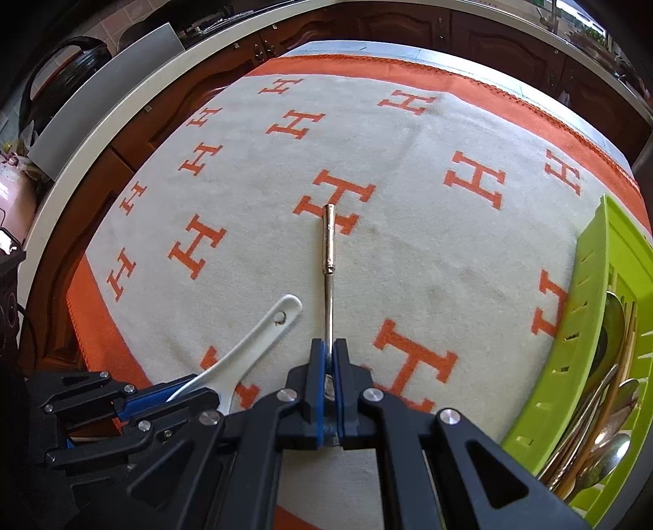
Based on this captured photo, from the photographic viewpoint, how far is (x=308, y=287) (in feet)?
0.479

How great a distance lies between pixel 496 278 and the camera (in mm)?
126

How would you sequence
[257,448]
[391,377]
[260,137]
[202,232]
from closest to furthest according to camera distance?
[257,448], [391,377], [202,232], [260,137]

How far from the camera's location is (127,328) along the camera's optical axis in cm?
16.3

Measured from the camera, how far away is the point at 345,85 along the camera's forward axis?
226mm

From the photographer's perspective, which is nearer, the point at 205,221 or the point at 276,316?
the point at 276,316

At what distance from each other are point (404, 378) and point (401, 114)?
22.1 cm

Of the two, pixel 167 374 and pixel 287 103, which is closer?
pixel 167 374

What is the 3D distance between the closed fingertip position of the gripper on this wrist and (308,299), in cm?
3.2

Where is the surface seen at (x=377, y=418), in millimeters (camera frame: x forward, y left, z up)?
(72, -16, -45)

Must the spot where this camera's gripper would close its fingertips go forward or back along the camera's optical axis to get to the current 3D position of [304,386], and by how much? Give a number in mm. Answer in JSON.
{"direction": "back", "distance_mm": 40}

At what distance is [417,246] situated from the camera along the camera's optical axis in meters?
0.143

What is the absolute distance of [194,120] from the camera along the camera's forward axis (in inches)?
10.66

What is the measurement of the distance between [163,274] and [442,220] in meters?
0.213

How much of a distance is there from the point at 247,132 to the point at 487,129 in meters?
0.244

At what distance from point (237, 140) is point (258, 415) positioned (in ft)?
0.827

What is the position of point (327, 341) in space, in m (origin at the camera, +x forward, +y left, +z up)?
(0.130, 0.000, -0.032)

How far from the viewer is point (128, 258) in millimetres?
193

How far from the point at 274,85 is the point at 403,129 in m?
0.208

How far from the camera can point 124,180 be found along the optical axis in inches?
12.13

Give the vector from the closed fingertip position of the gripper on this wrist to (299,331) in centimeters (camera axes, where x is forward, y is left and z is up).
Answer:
(0.8, 1.7, 0.8)

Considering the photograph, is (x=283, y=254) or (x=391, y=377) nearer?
(x=391, y=377)

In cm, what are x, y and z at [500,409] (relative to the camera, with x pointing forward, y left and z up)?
(10.0, -9.6, -7.2)

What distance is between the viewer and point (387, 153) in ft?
0.568

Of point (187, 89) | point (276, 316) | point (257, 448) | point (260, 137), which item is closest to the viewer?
point (257, 448)

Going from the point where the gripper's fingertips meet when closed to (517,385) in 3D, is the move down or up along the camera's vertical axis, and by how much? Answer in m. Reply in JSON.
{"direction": "down", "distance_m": 0.023}

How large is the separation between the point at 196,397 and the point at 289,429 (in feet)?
0.245
